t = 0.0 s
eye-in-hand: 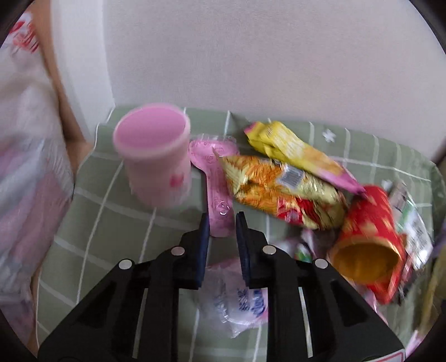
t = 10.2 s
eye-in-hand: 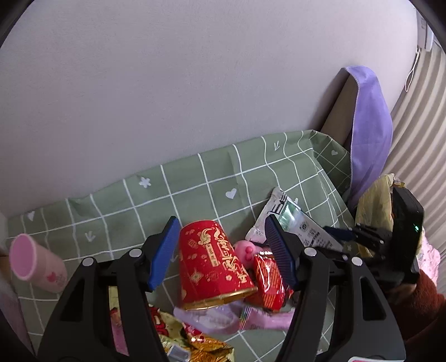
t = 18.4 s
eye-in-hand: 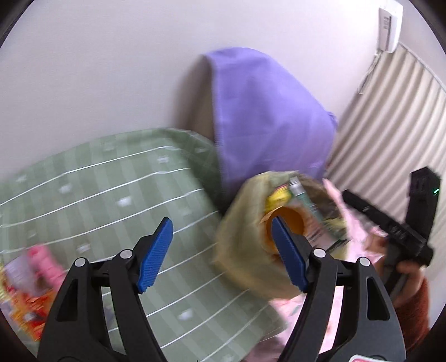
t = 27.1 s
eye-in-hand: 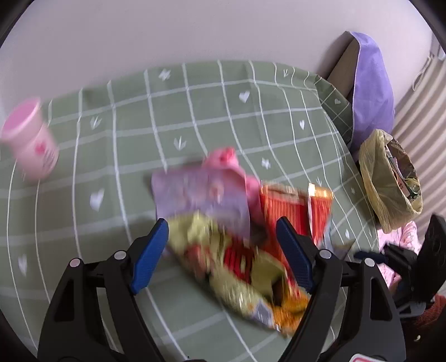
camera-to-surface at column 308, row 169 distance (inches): 9
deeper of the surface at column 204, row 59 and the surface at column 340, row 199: surface at column 340, row 199
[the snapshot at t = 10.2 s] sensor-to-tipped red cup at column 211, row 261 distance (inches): 5
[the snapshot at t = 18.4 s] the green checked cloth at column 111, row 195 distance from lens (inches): 9
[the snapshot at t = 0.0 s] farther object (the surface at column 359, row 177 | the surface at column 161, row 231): surface at column 359, row 177
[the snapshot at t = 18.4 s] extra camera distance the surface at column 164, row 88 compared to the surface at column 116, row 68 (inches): 3
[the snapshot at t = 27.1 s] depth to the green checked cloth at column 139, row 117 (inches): 7
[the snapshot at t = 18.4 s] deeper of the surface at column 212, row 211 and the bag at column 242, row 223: surface at column 212, row 211
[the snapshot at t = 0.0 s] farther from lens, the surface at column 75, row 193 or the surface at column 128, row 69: surface at column 128, row 69
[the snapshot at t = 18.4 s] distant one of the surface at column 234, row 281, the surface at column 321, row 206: surface at column 321, row 206
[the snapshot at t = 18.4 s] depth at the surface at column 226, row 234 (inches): 10
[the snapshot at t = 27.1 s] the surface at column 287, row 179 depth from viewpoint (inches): 8
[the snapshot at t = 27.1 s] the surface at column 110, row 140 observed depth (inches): 6
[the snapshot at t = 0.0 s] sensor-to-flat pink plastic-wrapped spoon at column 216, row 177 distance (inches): 5
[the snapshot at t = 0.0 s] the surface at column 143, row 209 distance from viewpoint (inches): 5
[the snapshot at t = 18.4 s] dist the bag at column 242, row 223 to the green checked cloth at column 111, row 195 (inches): 8
